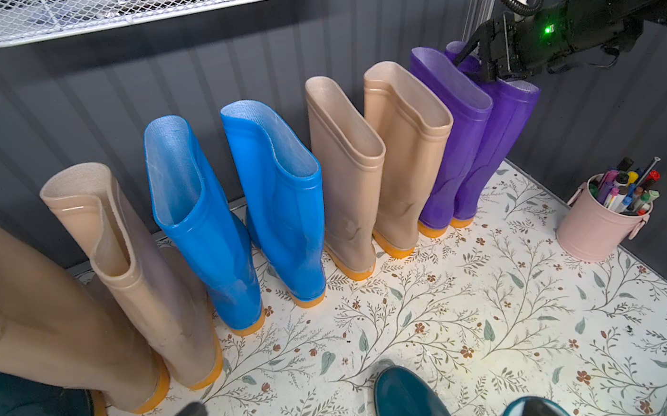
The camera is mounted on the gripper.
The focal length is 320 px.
How far away does pixel (482, 385) sit from the point where this was shot? Tell me briefly. -> The camera is separated from pixel (482, 385) by 0.413 m.
From where this photo was taken, how far away is pixel (448, 162)? Tell me briefly. -> The camera is separated from pixel (448, 162) by 0.460 m.
Pixel (452, 73) and pixel (119, 137): distance? Tell me briefly. -> The estimated distance from pixel (119, 137) to pixel (452, 73) is 0.511 m.
0.8 m — is pixel (80, 69) closer than that to the camera? -> yes
